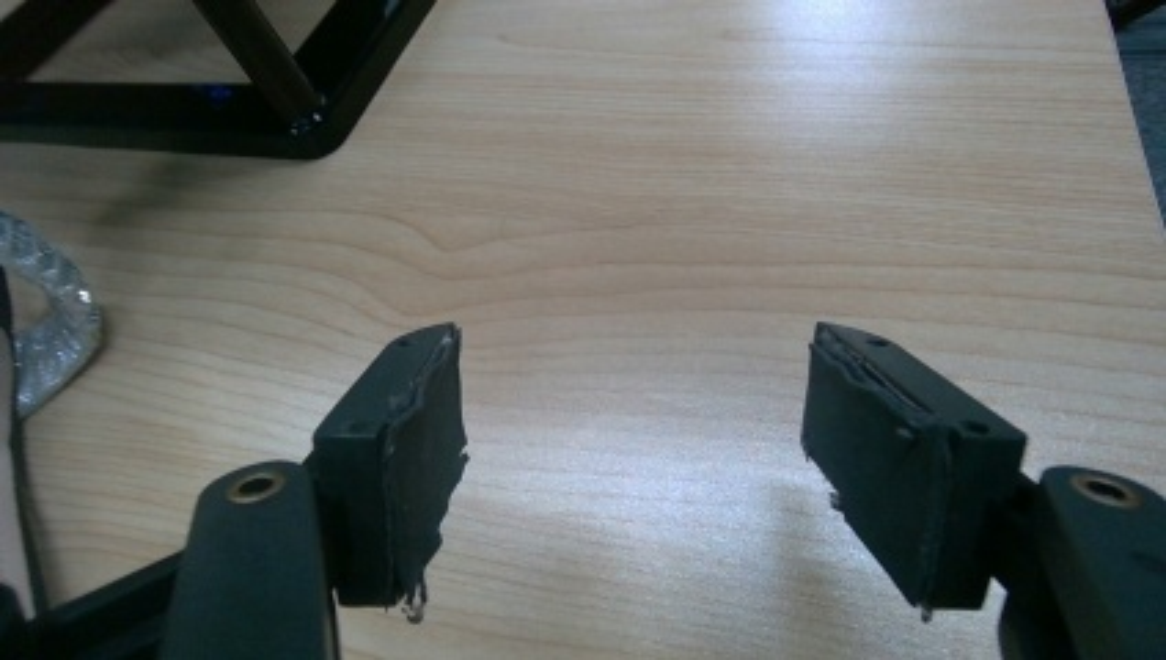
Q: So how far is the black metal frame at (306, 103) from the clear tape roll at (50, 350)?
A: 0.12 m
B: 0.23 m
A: A
